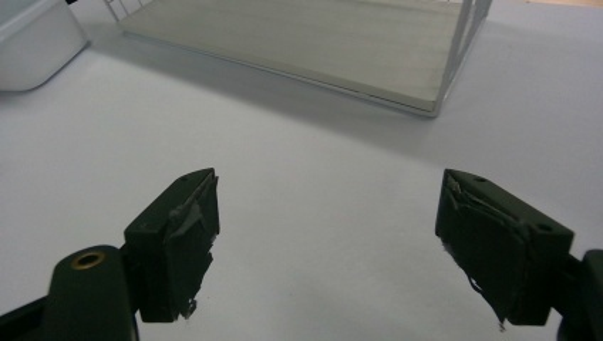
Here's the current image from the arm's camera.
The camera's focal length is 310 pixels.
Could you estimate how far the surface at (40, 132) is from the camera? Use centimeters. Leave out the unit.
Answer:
28.7
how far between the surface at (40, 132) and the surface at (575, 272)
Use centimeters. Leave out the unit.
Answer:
37.8
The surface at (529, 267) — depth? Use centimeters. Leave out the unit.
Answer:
6.4
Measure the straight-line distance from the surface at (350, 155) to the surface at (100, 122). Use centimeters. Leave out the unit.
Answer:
23.4
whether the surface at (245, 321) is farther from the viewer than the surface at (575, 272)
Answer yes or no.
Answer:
yes
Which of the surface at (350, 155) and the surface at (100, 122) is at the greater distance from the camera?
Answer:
surface at (100, 122)
